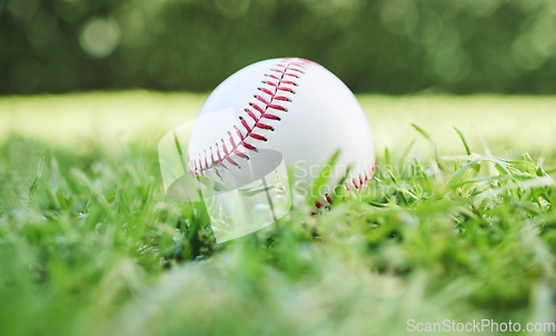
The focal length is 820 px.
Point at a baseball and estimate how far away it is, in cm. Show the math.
Location: (284, 125)
Endpoints: (199, 122), (370, 131)
Size in pixels = √((370 - 199)² + (131 - 122)²) = 171 px
Real size ≈ 6.8 cm
Depth = focal length × real size / size in pixels = 820 × 6.8 / 171 = 32.6 cm
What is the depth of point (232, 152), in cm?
31.9
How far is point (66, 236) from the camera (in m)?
0.276
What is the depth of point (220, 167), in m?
0.321
